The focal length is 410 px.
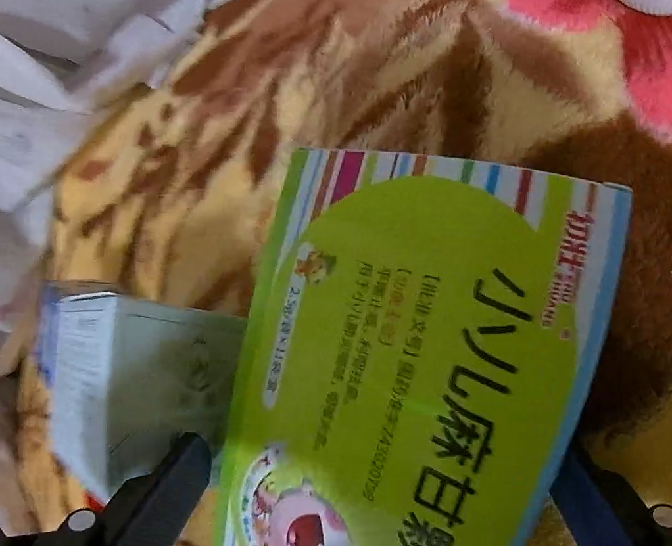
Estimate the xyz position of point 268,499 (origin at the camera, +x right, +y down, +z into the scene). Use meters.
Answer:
(-0.019, 0.059, 0.094)

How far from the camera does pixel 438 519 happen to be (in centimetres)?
6.9

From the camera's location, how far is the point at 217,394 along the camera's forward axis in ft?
0.386

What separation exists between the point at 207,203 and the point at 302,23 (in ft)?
0.355

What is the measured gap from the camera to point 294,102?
0.169 meters

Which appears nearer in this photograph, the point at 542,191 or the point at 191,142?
the point at 542,191

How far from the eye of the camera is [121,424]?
9.2 centimetres

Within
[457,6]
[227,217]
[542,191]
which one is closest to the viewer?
[542,191]

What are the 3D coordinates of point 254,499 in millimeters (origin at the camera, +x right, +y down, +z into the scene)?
(-24, 61, 97)

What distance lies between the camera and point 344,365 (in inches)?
3.48

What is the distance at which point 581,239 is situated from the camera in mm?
65

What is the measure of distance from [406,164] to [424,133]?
40 millimetres

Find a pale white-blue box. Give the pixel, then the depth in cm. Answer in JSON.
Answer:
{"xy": [133, 378], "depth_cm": 9.7}

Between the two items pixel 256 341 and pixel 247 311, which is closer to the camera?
pixel 256 341

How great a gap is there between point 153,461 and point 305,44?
189 mm

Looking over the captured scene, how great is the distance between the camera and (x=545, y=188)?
0.233 ft

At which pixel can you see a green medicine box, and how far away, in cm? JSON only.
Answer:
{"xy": [415, 431], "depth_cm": 7.6}

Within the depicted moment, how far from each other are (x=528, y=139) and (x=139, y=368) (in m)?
0.126

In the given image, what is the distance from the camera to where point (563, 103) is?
0.321 feet
